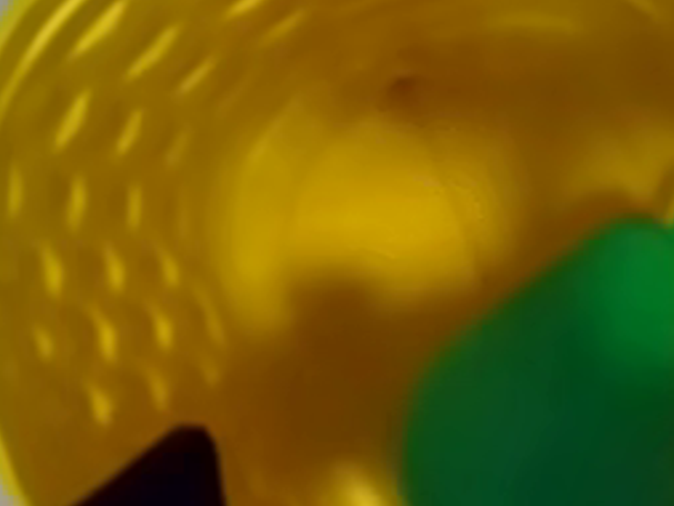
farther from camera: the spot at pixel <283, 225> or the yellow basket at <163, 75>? the spot at pixel <283, 225>
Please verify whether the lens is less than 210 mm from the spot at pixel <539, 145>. nope
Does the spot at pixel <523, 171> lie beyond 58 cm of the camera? nope
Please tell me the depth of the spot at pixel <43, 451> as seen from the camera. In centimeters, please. ~18.5 cm
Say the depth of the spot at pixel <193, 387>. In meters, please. ~0.245 m
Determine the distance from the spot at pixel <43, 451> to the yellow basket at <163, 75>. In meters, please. ~0.091 m
